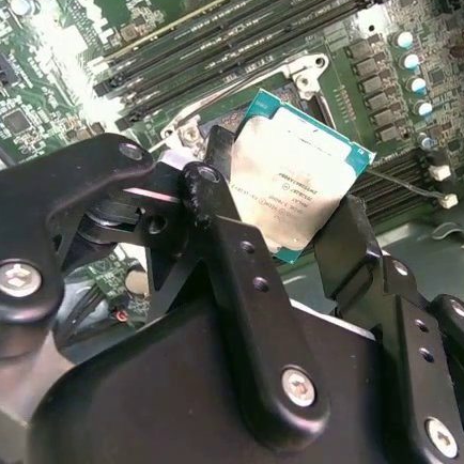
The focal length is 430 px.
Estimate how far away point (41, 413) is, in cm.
5.5
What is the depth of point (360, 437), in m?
0.069
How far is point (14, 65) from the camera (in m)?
0.228
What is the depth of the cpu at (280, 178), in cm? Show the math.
Real size ~ 4.3 cm
Edges: (231, 150), (334, 210)
Apparent size = sqrt((334 - 231)**2 + (210 - 150)**2) = 119 px
Depth = focal length * real size / apparent size = 430 * 4.3 / 119 = 15.5 cm
